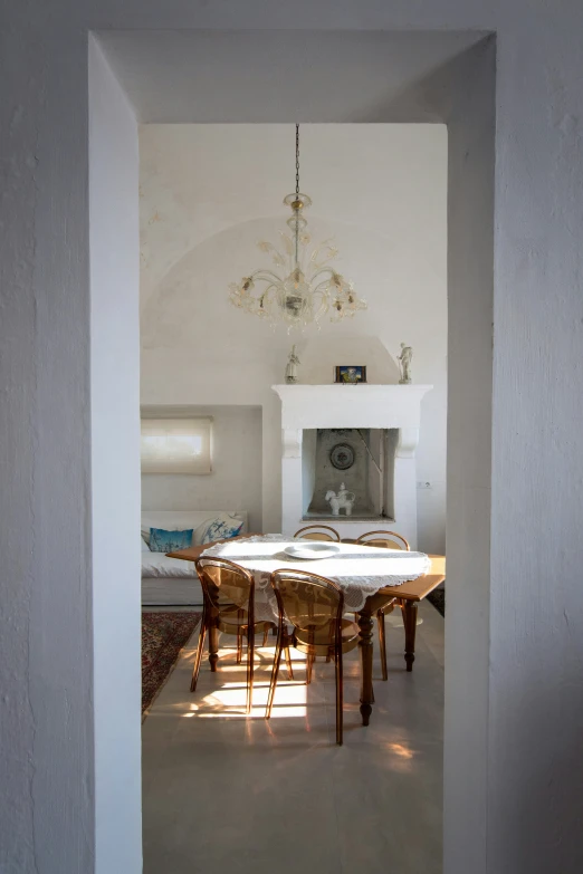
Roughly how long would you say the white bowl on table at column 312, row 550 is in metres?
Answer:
Maybe 0.32 metres.
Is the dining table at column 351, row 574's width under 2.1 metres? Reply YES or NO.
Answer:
YES
